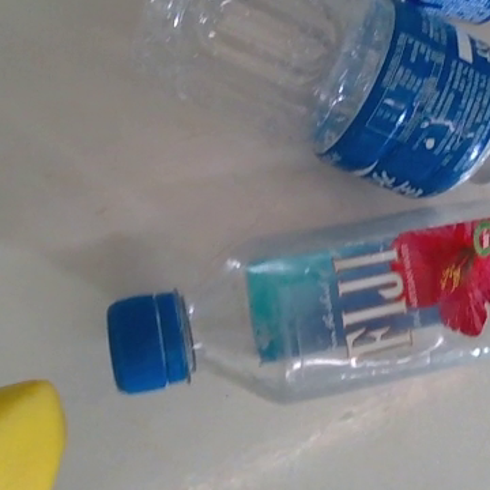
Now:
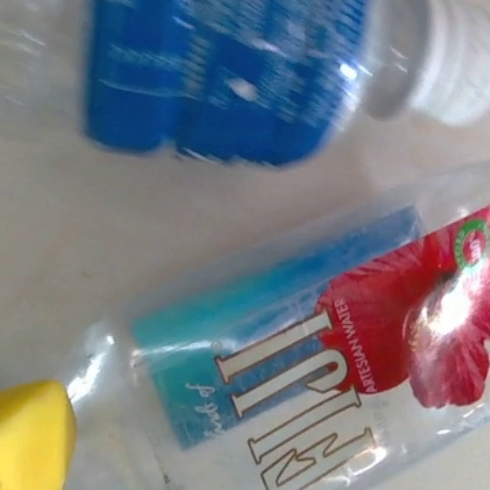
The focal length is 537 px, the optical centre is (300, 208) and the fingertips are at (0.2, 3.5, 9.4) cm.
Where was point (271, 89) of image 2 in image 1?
[443, 146]
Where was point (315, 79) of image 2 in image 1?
[467, 147]
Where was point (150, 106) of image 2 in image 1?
[378, 142]
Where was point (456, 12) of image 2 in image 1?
out of view
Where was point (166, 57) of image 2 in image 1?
[398, 118]
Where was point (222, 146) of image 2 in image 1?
[402, 174]
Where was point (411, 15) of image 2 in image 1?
out of view
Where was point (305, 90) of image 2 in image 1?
[460, 151]
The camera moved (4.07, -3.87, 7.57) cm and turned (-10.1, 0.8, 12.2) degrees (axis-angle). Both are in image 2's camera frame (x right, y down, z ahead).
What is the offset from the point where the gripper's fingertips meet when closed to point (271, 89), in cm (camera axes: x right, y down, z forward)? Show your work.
Same point in image 1: (443, 146)
Lens distortion: small
Without the rotation = (443, 146) rotated by (10.1, -0.8, -12.2) degrees = (414, 18)
Parallax in x = 414 - 271 = 143 px
Pixels from centre = 414 - 300 = 114 px
Depth = (focal length * move right - pixels from centre * move ahead) / parallax = (537 * 4.07 - 114 * 7.57) / 143 = (2185.59 - 862.98) / 143 = 1322.61 / 143 = 9.2 cm
Right of the camera = (x - centre x) * depth / focal length = (271 - 300) * 9.2 / 537 = -0.5 cm
Down from the camera = (y - centre y) * depth / focal length = (89 - 208) * 9.2 / 537 = -2.0 cm
From the fingertips = (right, down, depth) - fingertips = (-0.5, -2.0, 9.2) - (0.2, 3.5, 9.4) = (-0.7, -5.5, -0.2) cm
Between the fingers? no
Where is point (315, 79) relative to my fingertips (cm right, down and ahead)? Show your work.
Same point in image 1: (467, 147)
Lens distortion: small
Without the rotation = (467, 147) rotated by (10.1, -0.8, -12.2) degrees = (438, 14)
Parallax in x = 438 - 315 = 123 px
Pixels from centre = 438 - 300 = 138 px
Depth = (focal length * move right - pixels from centre * move ahead) / parallax = (537 * 4.07 - 138 * 7.57) / 123 = (2185.59 - 1044.66) / 123 = 1140.93 / 123 = 9.3 cm
Right of the camera = (x - centre x) * depth / focal length = (315 - 300) * 9.3 / 537 = 0.3 cm
Down from the camera = (y - centre y) * depth / focal length = (79 - 208) * 9.3 / 537 = -2.2 cm
From the fingertips = (right, down, depth) - fingertips = (0.3, -2.2, 9.3) - (0.2, 3.5, 9.4) = (0.1, -5.7, -0.1) cm
Between the fingers? no
